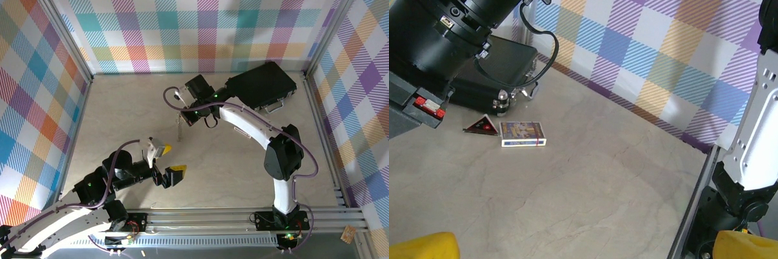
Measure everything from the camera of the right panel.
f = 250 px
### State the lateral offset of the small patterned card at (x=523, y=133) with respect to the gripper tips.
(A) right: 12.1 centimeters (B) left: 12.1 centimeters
B

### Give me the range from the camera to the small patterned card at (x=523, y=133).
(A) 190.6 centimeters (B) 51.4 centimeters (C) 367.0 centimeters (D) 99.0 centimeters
B

